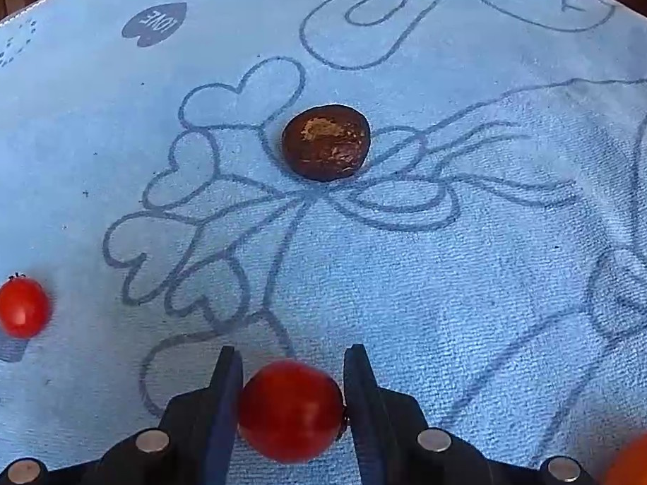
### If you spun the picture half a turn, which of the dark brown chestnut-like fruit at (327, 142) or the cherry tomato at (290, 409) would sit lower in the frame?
the dark brown chestnut-like fruit

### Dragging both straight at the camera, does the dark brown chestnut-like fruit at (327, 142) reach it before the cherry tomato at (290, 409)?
no

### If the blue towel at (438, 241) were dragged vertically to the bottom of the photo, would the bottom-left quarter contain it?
no

